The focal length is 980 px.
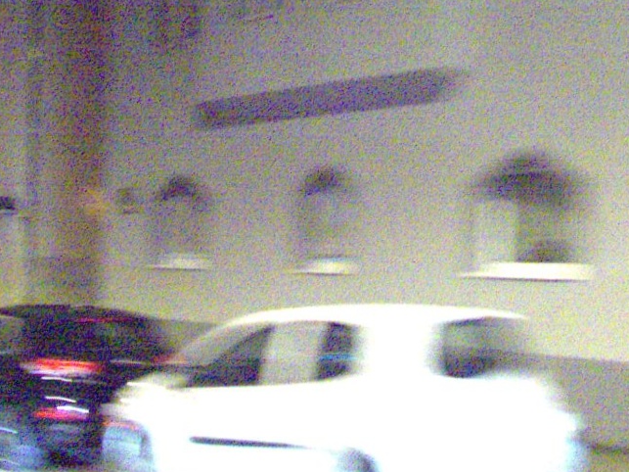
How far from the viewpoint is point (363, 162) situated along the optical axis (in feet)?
37.0

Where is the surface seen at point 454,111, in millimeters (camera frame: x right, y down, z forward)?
(1514, -1291, 10371)

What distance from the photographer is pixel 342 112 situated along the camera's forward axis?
11554 mm

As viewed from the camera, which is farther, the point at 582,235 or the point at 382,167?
the point at 382,167

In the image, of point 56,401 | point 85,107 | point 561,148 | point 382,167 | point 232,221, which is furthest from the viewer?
point 85,107

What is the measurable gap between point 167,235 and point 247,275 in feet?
7.10

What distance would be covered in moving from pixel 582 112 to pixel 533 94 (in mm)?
585

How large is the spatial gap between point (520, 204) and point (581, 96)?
58.2 inches

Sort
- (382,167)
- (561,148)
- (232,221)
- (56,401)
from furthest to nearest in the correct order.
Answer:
(232,221)
(382,167)
(561,148)
(56,401)

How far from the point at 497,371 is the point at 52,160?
43.7 ft

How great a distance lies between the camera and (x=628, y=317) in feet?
28.8

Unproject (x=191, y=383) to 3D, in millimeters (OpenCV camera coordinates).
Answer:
(-893, 1053, 7238)

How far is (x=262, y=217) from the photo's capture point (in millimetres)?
12492

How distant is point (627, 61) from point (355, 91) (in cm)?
331

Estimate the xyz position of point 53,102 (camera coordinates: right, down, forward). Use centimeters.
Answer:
(-465, -231, 1809)

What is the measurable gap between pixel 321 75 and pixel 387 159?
3.98ft

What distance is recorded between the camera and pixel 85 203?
18541mm

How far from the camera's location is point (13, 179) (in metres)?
17.6

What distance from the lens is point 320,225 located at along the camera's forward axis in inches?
477

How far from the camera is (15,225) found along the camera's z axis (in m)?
17.5

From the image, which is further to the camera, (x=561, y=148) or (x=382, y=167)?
(x=382, y=167)

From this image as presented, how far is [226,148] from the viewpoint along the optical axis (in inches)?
516

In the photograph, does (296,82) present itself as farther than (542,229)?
Yes
